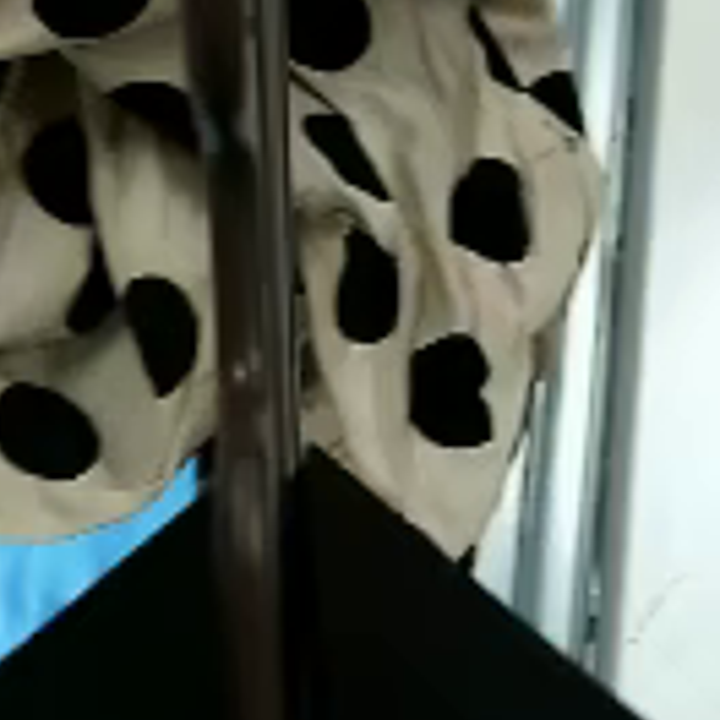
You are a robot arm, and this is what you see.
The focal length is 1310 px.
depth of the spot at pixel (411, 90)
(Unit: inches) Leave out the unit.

12.3

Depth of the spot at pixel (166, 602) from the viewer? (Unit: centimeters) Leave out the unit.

8.0

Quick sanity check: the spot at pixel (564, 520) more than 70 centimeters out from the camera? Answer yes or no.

no

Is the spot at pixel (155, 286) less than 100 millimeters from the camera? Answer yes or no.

no

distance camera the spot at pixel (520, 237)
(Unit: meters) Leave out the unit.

0.312

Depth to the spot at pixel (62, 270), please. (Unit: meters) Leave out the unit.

0.327

